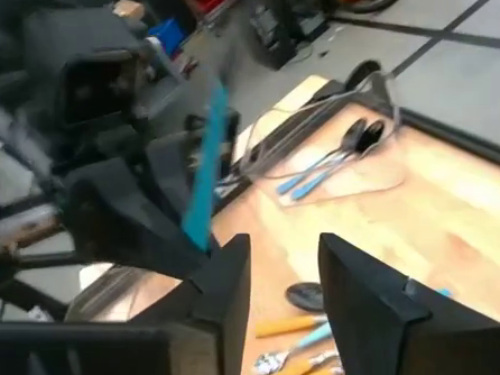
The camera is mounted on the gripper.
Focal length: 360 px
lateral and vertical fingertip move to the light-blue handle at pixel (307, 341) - right 64 mm, down 291 mm
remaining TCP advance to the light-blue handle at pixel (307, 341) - 261 mm
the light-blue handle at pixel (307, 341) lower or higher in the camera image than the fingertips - lower
